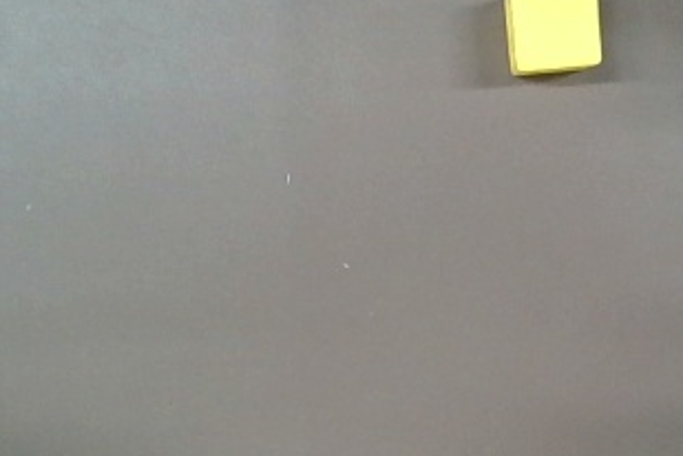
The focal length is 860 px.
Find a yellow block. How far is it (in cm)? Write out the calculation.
Position in the image: (553, 16)
Edge pixels: (507, 30), (597, 22)
Size in the image = √((597 − 507)² + (30 − 22)²) = 90 px
Real size ≈ 5.2 cm
Distance from the camera = focal length × real size / size in the image = 860 × 5.2 / 90 = 49.7 cm
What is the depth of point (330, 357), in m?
0.58
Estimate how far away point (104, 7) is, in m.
0.54
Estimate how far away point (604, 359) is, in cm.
58.1
